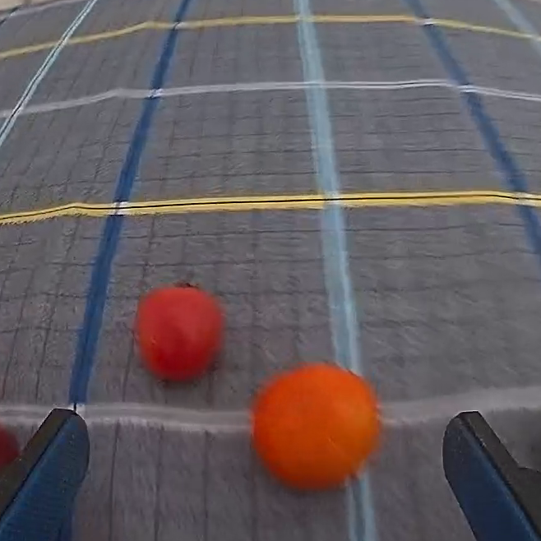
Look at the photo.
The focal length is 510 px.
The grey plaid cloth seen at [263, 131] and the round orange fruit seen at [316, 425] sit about 18.3 centimeters from each other.
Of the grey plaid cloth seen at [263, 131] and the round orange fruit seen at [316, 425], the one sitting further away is the grey plaid cloth.
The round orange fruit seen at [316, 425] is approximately 4.0 centimeters in width.
